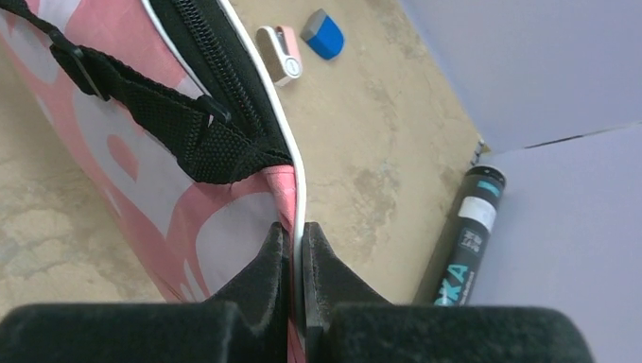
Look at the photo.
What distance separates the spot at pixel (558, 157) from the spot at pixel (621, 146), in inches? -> approximately 3 in
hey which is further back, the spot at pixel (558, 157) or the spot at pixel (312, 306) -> the spot at pixel (558, 157)
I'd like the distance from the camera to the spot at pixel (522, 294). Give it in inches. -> approximately 21 in
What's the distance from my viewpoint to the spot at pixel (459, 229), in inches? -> approximately 24 in
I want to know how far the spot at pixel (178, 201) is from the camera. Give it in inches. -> approximately 7 in
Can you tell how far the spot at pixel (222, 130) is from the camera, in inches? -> approximately 5 in
